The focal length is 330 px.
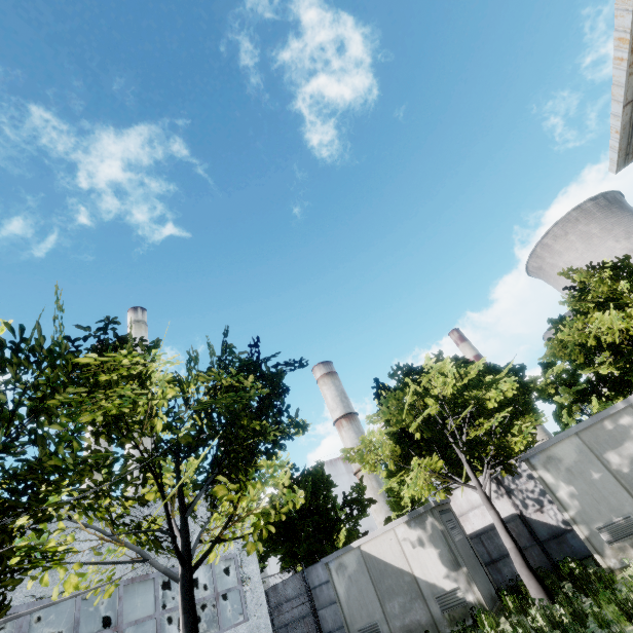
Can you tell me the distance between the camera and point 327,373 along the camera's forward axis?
76749 millimetres

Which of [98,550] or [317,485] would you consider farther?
[317,485]

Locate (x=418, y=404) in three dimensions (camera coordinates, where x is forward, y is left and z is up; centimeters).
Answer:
(1187, -367, -316)

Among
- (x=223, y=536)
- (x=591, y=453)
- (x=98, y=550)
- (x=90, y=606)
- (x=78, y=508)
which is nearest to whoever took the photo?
(x=78, y=508)

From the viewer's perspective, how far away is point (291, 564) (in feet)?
66.8

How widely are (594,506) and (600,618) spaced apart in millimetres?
4084

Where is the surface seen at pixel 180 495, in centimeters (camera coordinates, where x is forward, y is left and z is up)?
(872, 363, -476)

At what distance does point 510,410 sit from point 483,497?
3066mm

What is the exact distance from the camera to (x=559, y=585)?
33.7 ft

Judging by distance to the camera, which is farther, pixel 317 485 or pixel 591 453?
pixel 317 485

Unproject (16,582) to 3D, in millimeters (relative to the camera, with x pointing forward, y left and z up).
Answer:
(4555, 4172, -3695)

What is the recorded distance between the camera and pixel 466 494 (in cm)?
1497

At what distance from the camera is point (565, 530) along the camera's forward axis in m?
12.7

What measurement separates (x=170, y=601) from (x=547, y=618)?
743 inches

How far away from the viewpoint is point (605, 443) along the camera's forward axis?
10.2 meters

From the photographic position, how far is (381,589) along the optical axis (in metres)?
12.3

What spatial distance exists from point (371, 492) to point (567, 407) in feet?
163

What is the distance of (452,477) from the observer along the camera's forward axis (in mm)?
12346

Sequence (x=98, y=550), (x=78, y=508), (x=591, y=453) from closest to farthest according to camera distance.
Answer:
(x=78, y=508), (x=591, y=453), (x=98, y=550)

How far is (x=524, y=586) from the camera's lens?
11198 mm

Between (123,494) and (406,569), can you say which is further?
(406,569)

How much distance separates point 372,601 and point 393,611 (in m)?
0.82

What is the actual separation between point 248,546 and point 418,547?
694 cm
